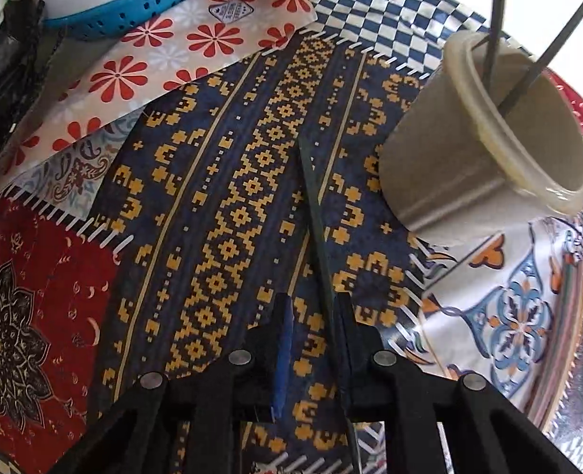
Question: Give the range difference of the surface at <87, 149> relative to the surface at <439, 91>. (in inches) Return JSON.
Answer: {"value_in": 2.2}

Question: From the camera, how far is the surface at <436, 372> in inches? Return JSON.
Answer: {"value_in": 5.6}

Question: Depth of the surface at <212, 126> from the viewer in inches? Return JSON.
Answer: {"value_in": 6.3}

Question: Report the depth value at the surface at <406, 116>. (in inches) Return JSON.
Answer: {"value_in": 5.1}

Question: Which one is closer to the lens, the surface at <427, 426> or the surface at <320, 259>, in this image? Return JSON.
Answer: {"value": "surface at <427, 426>"}

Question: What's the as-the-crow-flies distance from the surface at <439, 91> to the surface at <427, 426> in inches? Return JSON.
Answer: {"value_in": 4.4}

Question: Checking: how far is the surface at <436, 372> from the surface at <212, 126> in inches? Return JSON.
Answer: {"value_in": 7.7}

